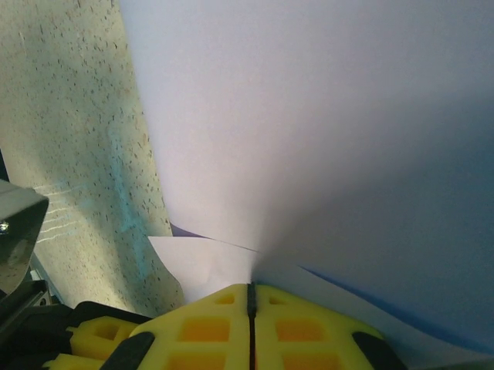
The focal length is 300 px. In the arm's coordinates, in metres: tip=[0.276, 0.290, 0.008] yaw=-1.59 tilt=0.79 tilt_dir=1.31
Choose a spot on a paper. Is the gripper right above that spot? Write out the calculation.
Paper: pixel (309, 116)
Spot straight below the gripper: (257, 296)
Gap right in the picture ≈ 0.017 m
Gap up in the picture ≈ 0.055 m
Picture right, in the arm's axes = (cos(yaw), sin(yaw)) = (cos(-1.59), sin(-1.59)) = (-0.019, -1.000)
Picture up, in the arm's axes = (-sin(yaw), cos(yaw)) = (1.000, -0.019)
Move = gap right × picture right + gap up × picture up = 0.017 × (-0.019, -1.000) + 0.055 × (1.000, -0.019) = (0.055, -0.018) m
Goal = tip + move = (0.276, 0.290) + (0.055, -0.018) = (0.331, 0.272) m
Length of the move = √(0.055² + (-0.018)²) = 0.058 m
Lined up (within 0.02 m)? 0.058 ≥ 0.02, so no
